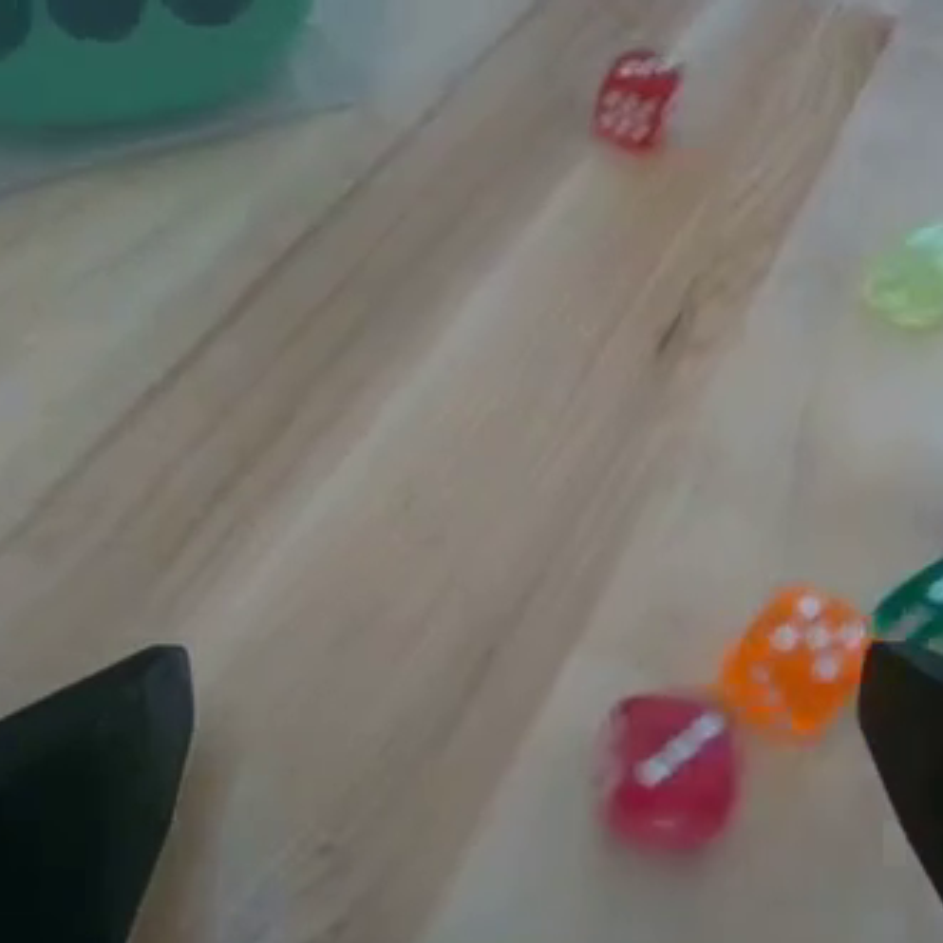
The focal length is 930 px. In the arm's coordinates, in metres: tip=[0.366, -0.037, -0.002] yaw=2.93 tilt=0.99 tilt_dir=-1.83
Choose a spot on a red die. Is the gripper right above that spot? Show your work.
Red die: pixel (670, 770)
Spot straight below the gripper: (528, 724)
Error right in the image ≈ 0.014 m
Error up in the image ≈ -0.009 m
Image right, in the arm's axes = (cos(yaw), sin(yaw)) = (cos(2.93), sin(2.93)) = (-0.978, 0.210)
Image up, in the arm's axes = (-sin(yaw), cos(yaw)) = (-0.210, -0.978)
Move = error right · image right + error up · image up = 0.014 · (-0.978, 0.210) + (-0.009) · (-0.210, -0.978) = (-0.012, 0.012) m
Target = tip + move = (0.366, -0.037) + (-0.012, 0.012) = (0.354, -0.025) m
Length of the move = √((-0.012)² + 0.012²) = 0.017 m
Lined up (within 0.02 m)? 0.017 < 0.02, so yes
